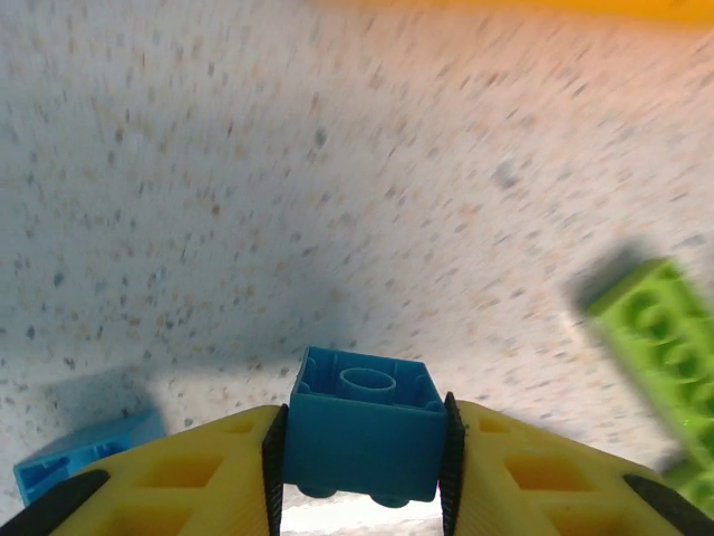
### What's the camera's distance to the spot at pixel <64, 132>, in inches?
5.4 inches

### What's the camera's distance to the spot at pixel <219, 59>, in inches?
5.5 inches

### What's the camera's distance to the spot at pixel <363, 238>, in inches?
5.7 inches

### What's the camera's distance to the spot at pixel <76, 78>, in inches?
5.4 inches

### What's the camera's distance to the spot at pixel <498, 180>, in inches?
5.8 inches

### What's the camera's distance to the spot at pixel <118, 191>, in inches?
5.4 inches

